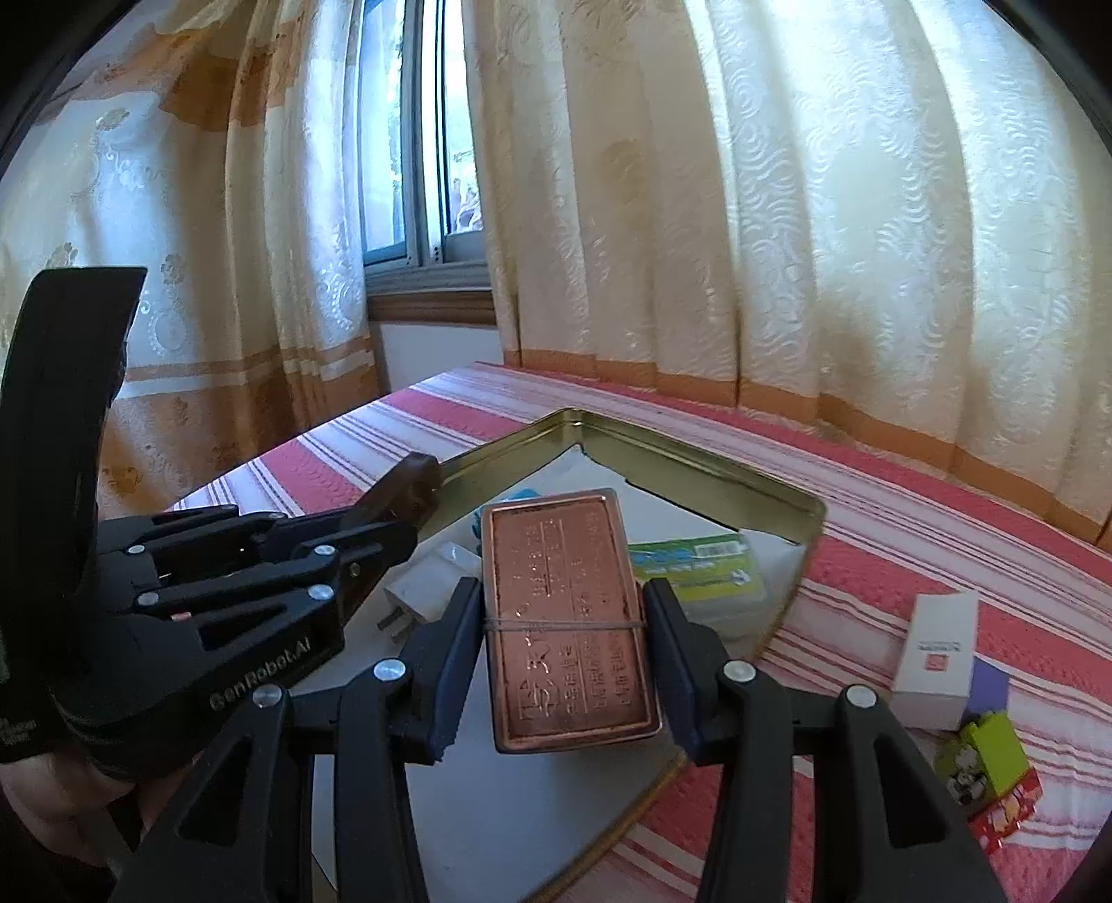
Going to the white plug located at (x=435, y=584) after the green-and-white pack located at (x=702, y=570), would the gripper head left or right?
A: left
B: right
A
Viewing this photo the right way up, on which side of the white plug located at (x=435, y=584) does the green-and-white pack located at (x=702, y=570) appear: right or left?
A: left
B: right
B
